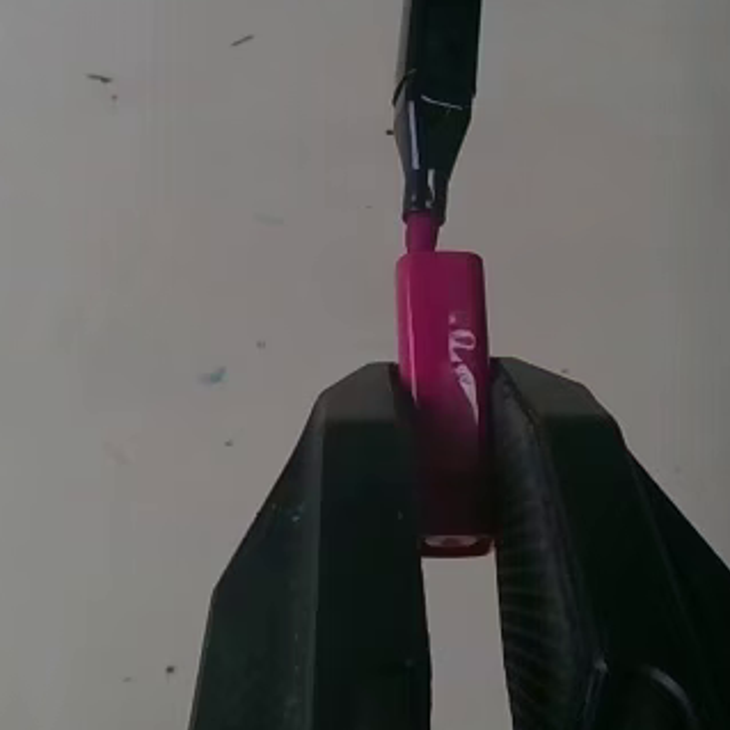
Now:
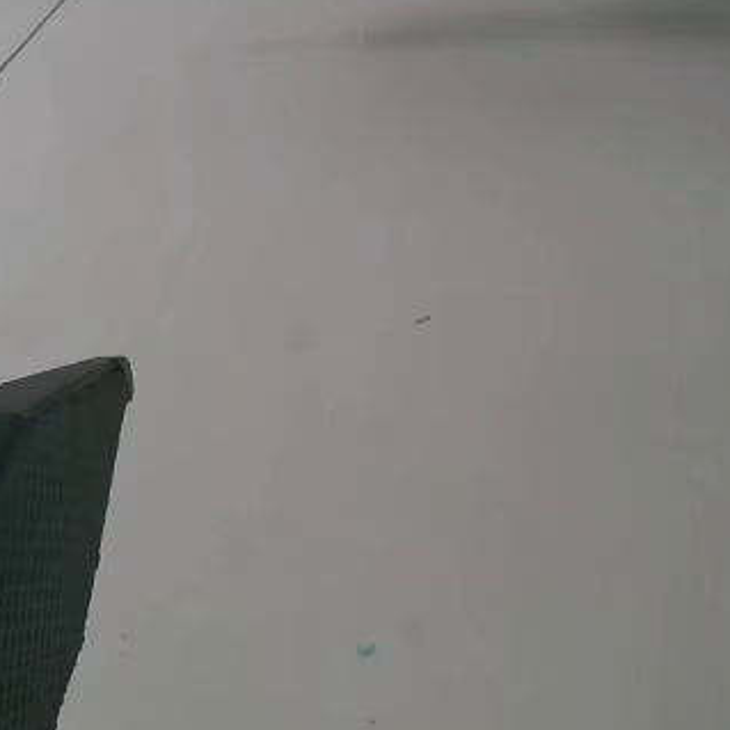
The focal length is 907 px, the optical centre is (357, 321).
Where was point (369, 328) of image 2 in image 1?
[182, 42]
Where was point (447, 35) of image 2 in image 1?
out of view
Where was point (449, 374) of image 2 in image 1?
[276, 77]
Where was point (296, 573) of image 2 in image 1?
[130, 302]
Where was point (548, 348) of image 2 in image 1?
[381, 37]
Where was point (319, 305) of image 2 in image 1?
[122, 26]
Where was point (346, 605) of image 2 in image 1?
[189, 325]
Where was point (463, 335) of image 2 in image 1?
[287, 35]
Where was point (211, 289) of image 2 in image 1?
out of view
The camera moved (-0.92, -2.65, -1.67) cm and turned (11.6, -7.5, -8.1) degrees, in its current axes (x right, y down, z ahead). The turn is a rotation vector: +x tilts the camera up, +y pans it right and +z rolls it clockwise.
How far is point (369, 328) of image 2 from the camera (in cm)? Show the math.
Same point in image 1: (182, 42)
Lens distortion: small
With the camera's turn undone = (182, 42) rotated by (-11.6, 7.5, 8.1) degrees = (333, 224)
Disparity in y = 224 − 328 = -104 px
Pixels from centre = 224 − 321 = -97 px
Depth = (focal length × move down − pixels from centre × move ahead) ÷ disparity = (907 × (-2.65) − (-97) × (-1.67)) ÷ (-104) = (-2403.55 − 161.99) ÷ (-104) = -2565.54 ÷ (-104) = 24.7 cm
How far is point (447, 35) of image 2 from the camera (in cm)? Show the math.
Same point in image 1: out of view, so can't triangulate
Estimated depth ≈ 33.9 cm
